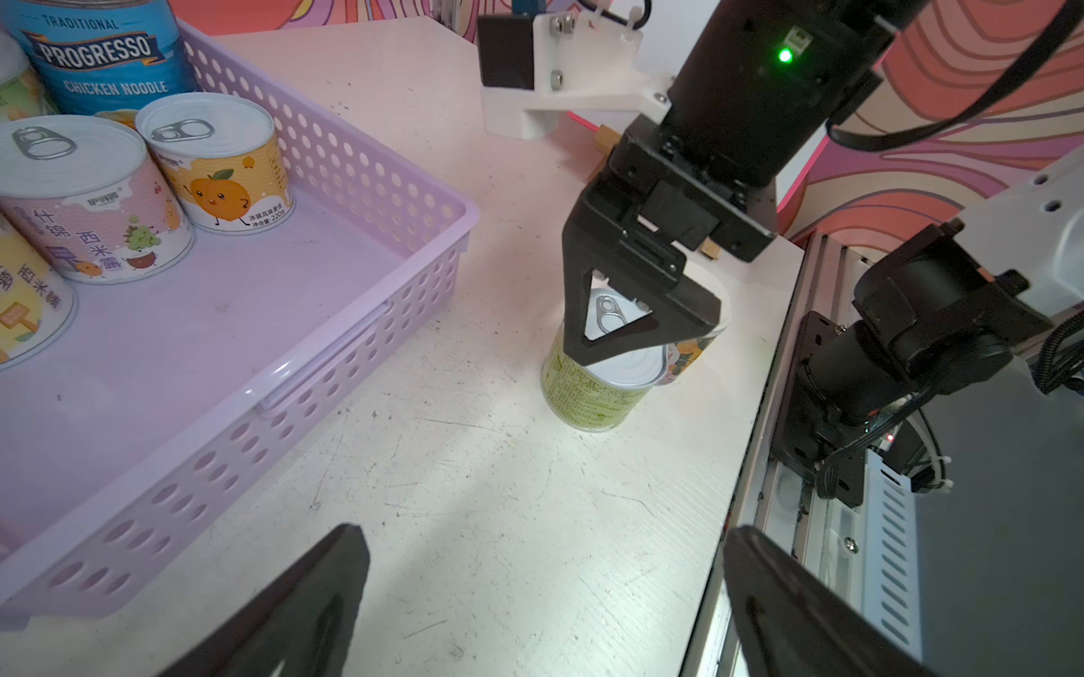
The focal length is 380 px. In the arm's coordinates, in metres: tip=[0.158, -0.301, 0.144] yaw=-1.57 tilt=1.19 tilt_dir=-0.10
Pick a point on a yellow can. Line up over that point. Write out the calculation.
Yellow can: at (209, 135)
Where the gripper would land: (479, 613)
Error right in the picture ≈ -0.216 m
Error up in the picture ≈ 0.237 m
Picture right, in the arm's axes = (cos(yaw), sin(yaw)) = (cos(-1.57), sin(-1.57)) = (0.001, -1.000)
Picture up, in the arm's axes = (-sin(yaw), cos(yaw)) = (1.000, 0.001)
Move = error right × picture right + error up × picture up = -0.216 × (0.001, -1.000) + 0.237 × (1.000, 0.001) = (0.237, 0.216) m
New position = tip + move = (0.158, -0.301) + (0.237, 0.216) = (0.395, -0.085) m
Length of the move = √(0.237² + 0.216²) = 0.321 m
Already lined up (within 0.02 m)? 0.321 ≥ 0.02, so no
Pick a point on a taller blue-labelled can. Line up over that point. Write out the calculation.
Taller blue-labelled can: at (103, 48)
Where the gripper would land: (479, 613)
Error right in the picture ≈ -0.268 m
Error up in the picture ≈ 0.250 m
Picture right, in the arm's axes = (cos(yaw), sin(yaw)) = (cos(-1.57), sin(-1.57)) = (0.001, -1.000)
Picture up, in the arm's axes = (-sin(yaw), cos(yaw)) = (1.000, 0.001)
Move = error right × picture right + error up × picture up = -0.268 × (0.001, -1.000) + 0.250 × (1.000, 0.001) = (0.250, 0.268) m
New position = tip + move = (0.158, -0.301) + (0.250, 0.268) = (0.408, -0.033) m
Length of the move = √(0.250² + 0.268²) = 0.367 m
Already lined up (within 0.02 m)? 0.367 ≥ 0.02, so no
